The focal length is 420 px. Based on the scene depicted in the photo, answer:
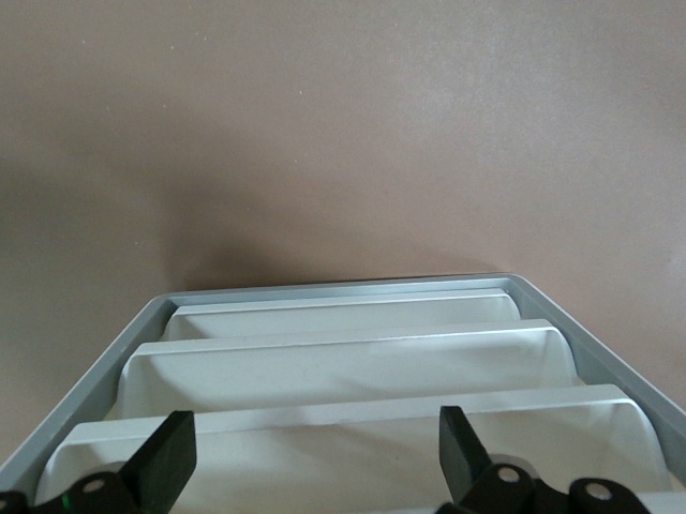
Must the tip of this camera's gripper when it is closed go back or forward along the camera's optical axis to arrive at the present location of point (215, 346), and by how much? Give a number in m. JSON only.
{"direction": "forward", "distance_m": 0.074}

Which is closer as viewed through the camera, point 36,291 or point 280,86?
point 280,86

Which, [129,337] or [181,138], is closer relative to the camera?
[129,337]

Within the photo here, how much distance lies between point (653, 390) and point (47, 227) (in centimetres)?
38.8

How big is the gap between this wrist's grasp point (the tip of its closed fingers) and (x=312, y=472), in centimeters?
3.7

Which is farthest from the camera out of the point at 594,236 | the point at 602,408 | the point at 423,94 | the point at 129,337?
the point at 594,236

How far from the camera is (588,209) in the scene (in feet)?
1.02

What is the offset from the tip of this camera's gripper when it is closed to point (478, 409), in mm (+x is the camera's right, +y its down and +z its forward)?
(66, 0, 10)

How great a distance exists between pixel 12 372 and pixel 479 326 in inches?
15.10

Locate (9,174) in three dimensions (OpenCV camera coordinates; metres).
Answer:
(-0.238, -0.062, 0.291)

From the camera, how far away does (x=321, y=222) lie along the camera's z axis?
12.20 inches

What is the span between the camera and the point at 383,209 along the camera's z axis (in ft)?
1.01

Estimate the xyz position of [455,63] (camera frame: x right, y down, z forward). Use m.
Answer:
(0.071, -0.130, 0.272)

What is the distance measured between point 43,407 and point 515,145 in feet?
1.47

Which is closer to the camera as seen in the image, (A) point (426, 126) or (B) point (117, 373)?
(B) point (117, 373)

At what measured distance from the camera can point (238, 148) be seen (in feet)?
0.95

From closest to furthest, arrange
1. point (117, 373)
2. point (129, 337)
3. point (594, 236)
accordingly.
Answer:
point (117, 373)
point (129, 337)
point (594, 236)

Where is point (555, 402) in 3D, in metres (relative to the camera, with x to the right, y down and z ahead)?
(0.090, 0.060, 0.177)

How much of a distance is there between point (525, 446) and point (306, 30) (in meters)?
0.26

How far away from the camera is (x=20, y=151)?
285 mm

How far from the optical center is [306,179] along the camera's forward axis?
0.30 meters

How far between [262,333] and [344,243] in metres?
0.09

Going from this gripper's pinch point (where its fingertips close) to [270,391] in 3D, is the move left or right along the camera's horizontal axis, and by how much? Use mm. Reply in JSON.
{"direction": "left", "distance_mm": 35}

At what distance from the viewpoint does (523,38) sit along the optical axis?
0.875ft

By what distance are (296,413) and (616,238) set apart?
0.28 metres

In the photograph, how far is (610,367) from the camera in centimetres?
20.1

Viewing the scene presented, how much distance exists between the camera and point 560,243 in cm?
32.0
